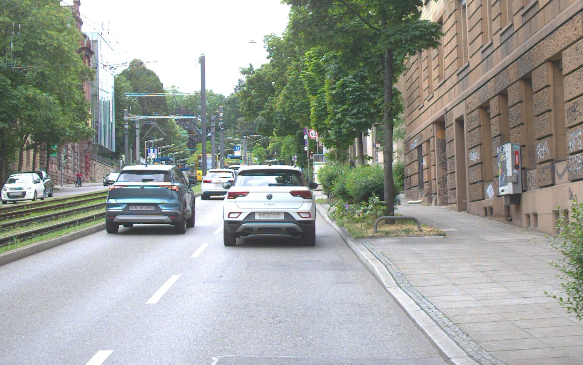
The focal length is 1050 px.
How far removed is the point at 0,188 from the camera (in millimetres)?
63719

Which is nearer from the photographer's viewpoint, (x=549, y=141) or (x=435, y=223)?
(x=549, y=141)

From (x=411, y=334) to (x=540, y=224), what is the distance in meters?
11.6

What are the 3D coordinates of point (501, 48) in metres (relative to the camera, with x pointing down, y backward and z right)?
(-3.12, -24.69, 4.91)

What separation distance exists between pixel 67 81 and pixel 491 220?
4476 cm

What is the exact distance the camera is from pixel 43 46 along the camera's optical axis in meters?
67.7

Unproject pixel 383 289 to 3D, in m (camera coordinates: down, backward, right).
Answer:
(1.34, -13.33, 1.16)

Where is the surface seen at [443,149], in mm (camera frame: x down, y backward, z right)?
(-1039, -33474, 4829)

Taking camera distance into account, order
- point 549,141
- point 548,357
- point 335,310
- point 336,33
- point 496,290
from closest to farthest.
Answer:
point 548,357 < point 335,310 < point 496,290 < point 549,141 < point 336,33

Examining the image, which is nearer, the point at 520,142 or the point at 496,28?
the point at 520,142

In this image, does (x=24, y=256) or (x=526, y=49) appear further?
(x=526, y=49)

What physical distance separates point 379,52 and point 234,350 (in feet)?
48.7

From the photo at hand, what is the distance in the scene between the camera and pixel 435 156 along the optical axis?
115 feet

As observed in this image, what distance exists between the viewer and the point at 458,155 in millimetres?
30278

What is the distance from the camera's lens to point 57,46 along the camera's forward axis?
66.5 metres

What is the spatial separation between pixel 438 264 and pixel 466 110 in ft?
47.3

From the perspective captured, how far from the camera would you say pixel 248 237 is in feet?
64.4

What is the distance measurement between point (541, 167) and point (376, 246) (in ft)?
15.7

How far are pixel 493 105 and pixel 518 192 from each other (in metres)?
4.44

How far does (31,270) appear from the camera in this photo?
1528 centimetres

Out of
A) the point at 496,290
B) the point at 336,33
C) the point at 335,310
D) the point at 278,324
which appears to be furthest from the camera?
the point at 336,33

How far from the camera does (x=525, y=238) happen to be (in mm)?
19018

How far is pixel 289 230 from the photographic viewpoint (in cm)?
1911
